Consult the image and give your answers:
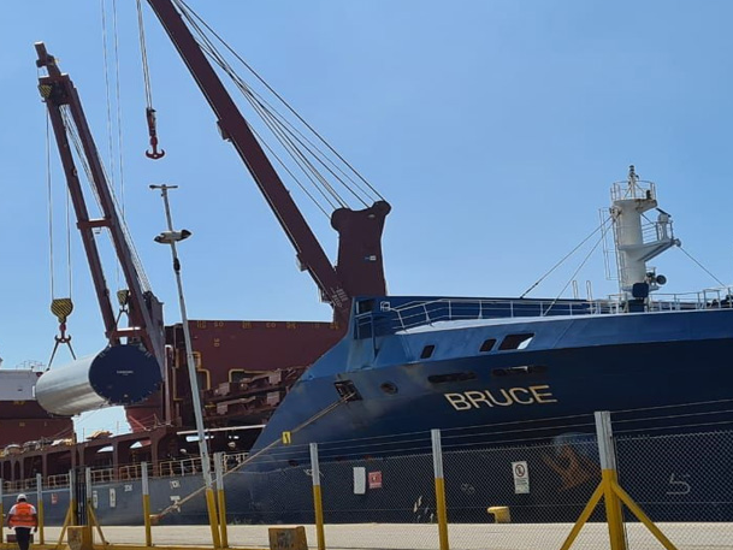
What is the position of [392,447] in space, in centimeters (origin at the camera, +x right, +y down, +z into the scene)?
(57, 377, 2402)

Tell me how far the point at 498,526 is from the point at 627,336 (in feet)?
15.1

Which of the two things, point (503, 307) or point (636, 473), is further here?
point (503, 307)

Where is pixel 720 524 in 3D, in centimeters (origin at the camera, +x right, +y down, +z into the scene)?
(504, 355, 1586)

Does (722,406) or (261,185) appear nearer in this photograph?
(722,406)

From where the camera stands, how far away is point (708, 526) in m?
15.2

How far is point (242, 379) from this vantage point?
104 ft

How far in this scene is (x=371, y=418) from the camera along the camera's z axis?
2397cm

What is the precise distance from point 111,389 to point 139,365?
1.17 m

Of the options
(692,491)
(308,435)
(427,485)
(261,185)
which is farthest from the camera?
(261,185)

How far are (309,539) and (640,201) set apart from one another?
1147 centimetres

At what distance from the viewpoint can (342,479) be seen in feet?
77.7

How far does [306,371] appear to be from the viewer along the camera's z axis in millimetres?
25673

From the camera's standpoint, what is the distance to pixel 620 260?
25.6m

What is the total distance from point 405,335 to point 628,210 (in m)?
6.52

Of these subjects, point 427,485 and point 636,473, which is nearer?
point 636,473

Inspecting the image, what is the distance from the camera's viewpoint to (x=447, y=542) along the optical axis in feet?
45.3

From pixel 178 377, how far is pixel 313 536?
581 inches

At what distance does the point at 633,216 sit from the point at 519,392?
21.9 feet

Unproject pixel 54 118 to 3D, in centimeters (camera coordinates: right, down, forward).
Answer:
(-1296, -651, 4484)

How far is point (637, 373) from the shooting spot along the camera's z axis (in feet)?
66.1

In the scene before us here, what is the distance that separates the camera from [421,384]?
22338 millimetres

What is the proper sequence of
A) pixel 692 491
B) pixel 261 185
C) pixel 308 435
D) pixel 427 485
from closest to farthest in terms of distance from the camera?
pixel 692 491, pixel 427 485, pixel 308 435, pixel 261 185
